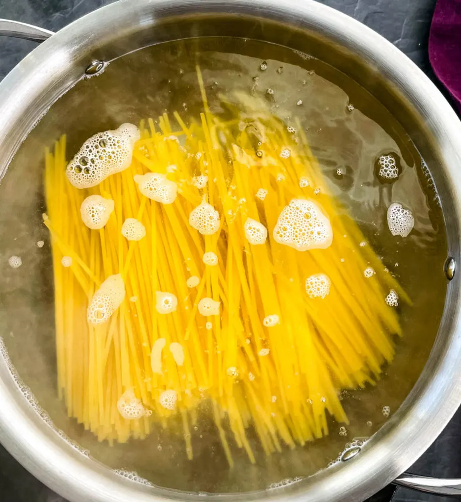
How far is the foam seen at (x=103, y=156) to the yellow pasta seen at (x=248, y=284), in centimeters? Answer in JSON.
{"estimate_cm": 14}
teleop here, will the foam seen at (x=103, y=156) fit between the pads at 7cm open? Answer in JSON.
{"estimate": true}
the yellow pasta, width
In centimeters, please. Answer in JSON.
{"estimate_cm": 26}
What is the maximum extent of the foam seen at (x=103, y=156), in centimeters? Answer in JSON.
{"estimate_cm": 6}
the depth at the foam seen at (x=103, y=156), in centimeters? Answer in JSON.
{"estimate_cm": 46}
